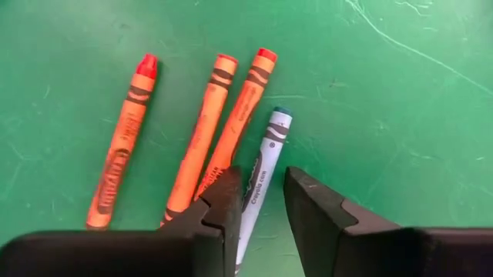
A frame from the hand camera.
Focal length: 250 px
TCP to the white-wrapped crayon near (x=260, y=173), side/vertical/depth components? Left by 0.004 meters, up by 0.006 meters and back by 0.006 meters
